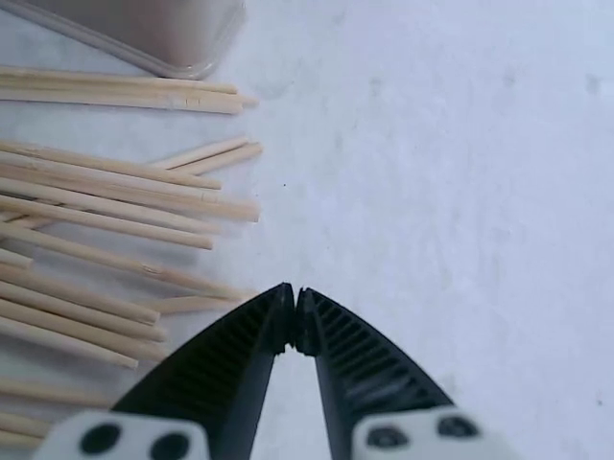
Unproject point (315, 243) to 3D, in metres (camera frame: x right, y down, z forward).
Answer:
(-0.001, 0.006, 0.203)

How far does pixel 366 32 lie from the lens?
261mm

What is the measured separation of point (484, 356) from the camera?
0.204 meters

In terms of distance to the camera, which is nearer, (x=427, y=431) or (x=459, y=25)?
(x=427, y=431)

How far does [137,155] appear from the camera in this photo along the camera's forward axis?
0.636 ft

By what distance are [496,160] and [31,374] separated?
0.801 ft

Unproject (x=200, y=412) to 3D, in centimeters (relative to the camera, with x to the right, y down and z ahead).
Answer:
(-2.2, 3.4, 8.2)

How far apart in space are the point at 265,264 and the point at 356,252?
0.044 meters

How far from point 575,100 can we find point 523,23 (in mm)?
67

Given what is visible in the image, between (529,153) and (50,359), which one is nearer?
(50,359)

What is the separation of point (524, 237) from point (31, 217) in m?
0.233

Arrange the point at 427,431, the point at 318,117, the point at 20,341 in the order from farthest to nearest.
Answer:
the point at 318,117
the point at 20,341
the point at 427,431

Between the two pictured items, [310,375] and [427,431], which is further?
[310,375]

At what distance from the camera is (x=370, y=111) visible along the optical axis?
0.786ft

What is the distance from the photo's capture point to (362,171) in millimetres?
224

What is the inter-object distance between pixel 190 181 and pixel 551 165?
20.8 cm

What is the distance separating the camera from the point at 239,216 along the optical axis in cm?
19.6

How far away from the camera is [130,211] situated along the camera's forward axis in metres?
0.177

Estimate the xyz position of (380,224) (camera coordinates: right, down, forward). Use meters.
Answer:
(0.031, -0.003, 0.215)

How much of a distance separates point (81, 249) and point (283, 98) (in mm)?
121

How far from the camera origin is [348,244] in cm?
20.7

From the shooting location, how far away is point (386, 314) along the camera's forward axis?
0.654 ft

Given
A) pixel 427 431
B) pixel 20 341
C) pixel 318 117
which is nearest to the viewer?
pixel 427 431
